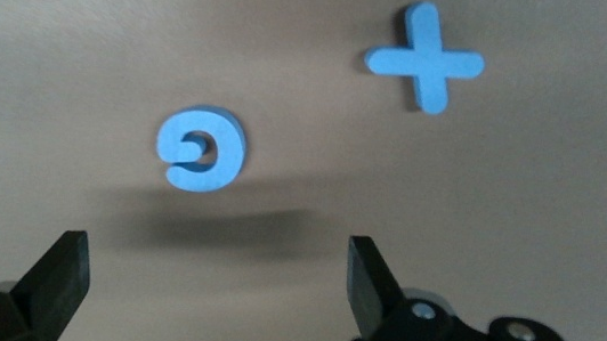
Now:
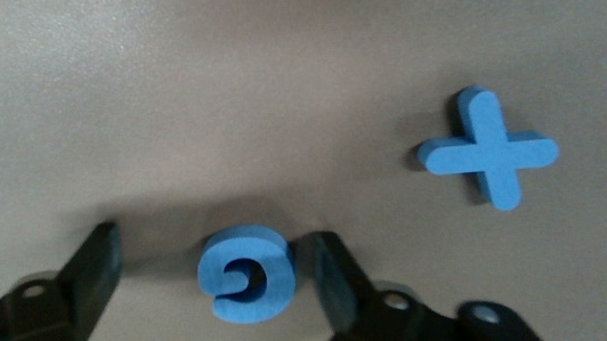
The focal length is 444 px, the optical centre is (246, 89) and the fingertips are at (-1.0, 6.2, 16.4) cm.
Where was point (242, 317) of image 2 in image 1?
[193, 185]
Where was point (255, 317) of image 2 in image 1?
[203, 186]
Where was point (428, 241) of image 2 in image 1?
[364, 138]
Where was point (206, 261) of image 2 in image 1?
[166, 128]
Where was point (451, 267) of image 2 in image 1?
[381, 164]
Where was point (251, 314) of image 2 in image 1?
[201, 183]
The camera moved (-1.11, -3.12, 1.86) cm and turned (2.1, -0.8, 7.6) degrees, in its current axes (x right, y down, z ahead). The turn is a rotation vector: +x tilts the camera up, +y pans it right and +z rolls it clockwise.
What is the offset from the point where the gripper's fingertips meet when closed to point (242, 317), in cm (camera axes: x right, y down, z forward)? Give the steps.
Same point in image 1: (193, 185)
Lens distortion: small
With the camera's turn undone = (193, 185) rotated by (-2.1, 0.8, -7.6) degrees = (213, 208)
Disparity in y = 208 - 317 = -109 px
Pixels from centre = 208 - 89 = 119 px
Depth = (focal length * move down - pixels from centre * move ahead) / disparity = (444 * (-3.12) - 119 * 1.86) / (-109) = (-1385.28 - 221.34) / (-109) = -1606.62 / (-109) = 14.7 cm
Right of the camera = (x - centre x) * depth / focal length = (242 - 246) * 14.7 / 444 = -0.1 cm
Down from the camera = (y - centre y) * depth / focal length = (317 - 89) * 14.7 / 444 = 7.5 cm
Offset = (right, down, depth) - fingertips = (-0.1, 7.5, 14.7) - (-1.0, 6.2, 16.4) = (0.9, 1.3, -1.7) cm
Between the fingers? maybe
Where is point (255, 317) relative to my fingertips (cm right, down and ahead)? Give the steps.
Same point in image 1: (203, 186)
Lens distortion: small
With the camera's turn undone = (203, 186) rotated by (-2.1, 0.8, -7.6) degrees = (223, 208)
Disparity in y = 208 - 317 = -109 px
Pixels from centre = 208 - 89 = 119 px
Depth = (focal length * move down - pixels from centre * move ahead) / disparity = (444 * (-3.12) - 119 * 1.86) / (-109) = (-1385.28 - 221.34) / (-109) = -1606.62 / (-109) = 14.7 cm
Right of the camera = (x - centre x) * depth / focal length = (255 - 246) * 14.7 / 444 = 0.3 cm
Down from the camera = (y - centre y) * depth / focal length = (317 - 89) * 14.7 / 444 = 7.5 cm
Offset = (right, down, depth) - fingertips = (0.3, 7.5, 14.7) - (-1.0, 6.2, 16.4) = (1.3, 1.3, -1.7) cm
Between the fingers? maybe
